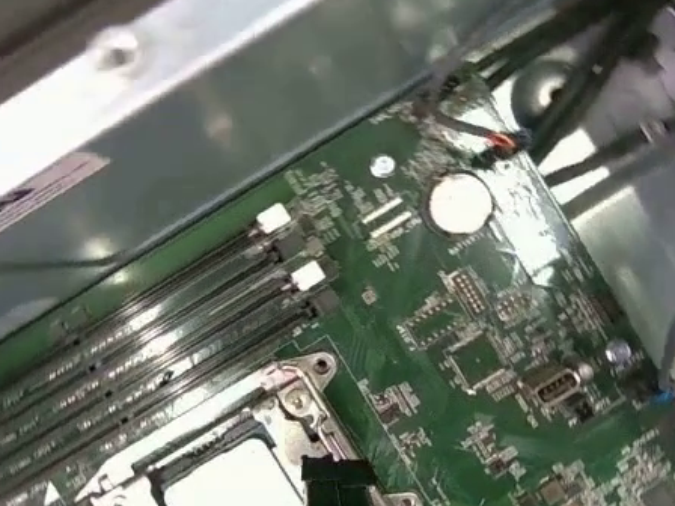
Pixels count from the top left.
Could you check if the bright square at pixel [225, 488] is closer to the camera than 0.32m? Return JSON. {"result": true}
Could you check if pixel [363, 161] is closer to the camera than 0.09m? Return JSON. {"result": false}
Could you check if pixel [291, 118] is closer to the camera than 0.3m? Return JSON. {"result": true}
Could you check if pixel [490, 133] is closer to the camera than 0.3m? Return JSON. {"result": true}
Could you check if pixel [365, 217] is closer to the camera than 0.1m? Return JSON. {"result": false}
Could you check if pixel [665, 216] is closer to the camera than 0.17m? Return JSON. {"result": false}
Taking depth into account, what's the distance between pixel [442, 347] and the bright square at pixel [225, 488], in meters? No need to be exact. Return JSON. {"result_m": 0.09}
